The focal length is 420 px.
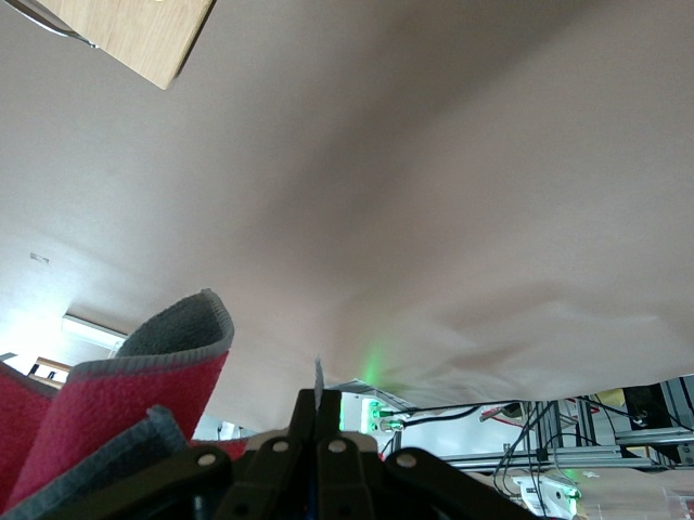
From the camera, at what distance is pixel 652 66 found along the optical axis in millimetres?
314

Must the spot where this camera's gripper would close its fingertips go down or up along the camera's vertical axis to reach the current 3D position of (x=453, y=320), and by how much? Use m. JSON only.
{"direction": "down", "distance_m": 0.032}

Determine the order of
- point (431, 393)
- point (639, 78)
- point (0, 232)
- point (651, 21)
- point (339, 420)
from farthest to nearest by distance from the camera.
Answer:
point (431, 393) → point (0, 232) → point (639, 78) → point (651, 21) → point (339, 420)

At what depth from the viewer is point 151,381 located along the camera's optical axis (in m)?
0.182

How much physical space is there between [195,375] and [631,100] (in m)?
0.380

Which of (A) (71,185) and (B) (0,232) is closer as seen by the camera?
(A) (71,185)

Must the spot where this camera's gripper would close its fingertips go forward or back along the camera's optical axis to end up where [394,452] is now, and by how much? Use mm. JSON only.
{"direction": "back", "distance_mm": 50}

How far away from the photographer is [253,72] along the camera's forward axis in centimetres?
36.7

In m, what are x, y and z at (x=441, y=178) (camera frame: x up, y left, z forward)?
(0.086, -0.095, 0.432)

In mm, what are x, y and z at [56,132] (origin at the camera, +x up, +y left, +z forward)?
(144, 326, 463)

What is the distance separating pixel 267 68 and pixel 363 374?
68.5 cm

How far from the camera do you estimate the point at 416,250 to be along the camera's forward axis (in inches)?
21.00

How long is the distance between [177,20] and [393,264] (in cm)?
36.3

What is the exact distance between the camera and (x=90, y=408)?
16.7 centimetres

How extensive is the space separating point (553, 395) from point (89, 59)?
925 millimetres

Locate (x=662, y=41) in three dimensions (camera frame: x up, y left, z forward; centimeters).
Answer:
(15.8, -22.4, 29.9)

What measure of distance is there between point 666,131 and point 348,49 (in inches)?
10.92

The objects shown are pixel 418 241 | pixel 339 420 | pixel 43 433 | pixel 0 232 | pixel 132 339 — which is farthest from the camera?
pixel 0 232

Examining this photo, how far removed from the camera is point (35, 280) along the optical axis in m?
0.776

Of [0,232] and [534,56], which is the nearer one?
[534,56]

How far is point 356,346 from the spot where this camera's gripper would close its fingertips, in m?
0.633

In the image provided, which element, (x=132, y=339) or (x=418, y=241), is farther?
(x=418, y=241)

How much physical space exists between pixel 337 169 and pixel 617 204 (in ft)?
0.946

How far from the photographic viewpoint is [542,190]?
42.4 cm

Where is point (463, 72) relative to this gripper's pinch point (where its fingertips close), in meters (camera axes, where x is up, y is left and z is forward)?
(0.214, -0.103, 0.175)

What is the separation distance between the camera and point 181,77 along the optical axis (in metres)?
0.382

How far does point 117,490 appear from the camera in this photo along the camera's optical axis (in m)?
0.097
